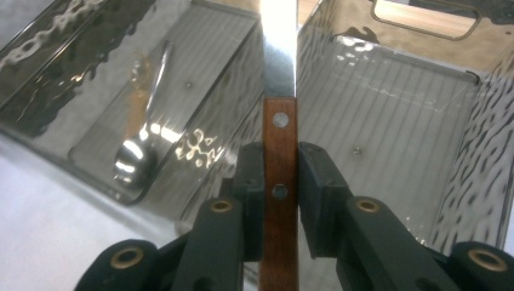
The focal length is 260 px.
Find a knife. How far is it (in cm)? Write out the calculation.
Position in the image: (273, 135)
Edges: (263, 145), (296, 145)
Size in the image = 296 - 263 = 33 px
True size ~ 1.1 cm
Depth = focal length * true size / size in the image = 260 * 1.1 / 33 = 8.7 cm
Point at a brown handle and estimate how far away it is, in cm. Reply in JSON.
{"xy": [279, 263], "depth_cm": 8.4}
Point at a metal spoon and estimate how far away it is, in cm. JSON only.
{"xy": [136, 154], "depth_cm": 25.0}
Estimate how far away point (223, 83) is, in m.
0.20
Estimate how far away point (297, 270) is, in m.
0.08
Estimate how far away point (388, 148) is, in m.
0.24
